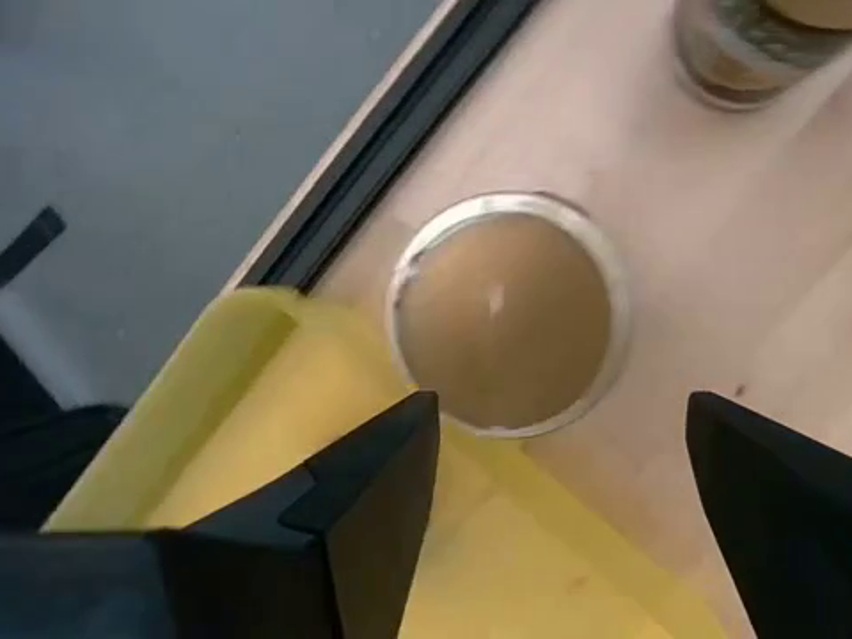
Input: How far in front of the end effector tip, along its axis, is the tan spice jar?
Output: Approximately 1.2 inches.
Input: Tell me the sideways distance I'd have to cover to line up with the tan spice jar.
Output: Left 0.4 inches.
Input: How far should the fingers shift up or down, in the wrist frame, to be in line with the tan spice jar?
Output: Up 0.5 inches.
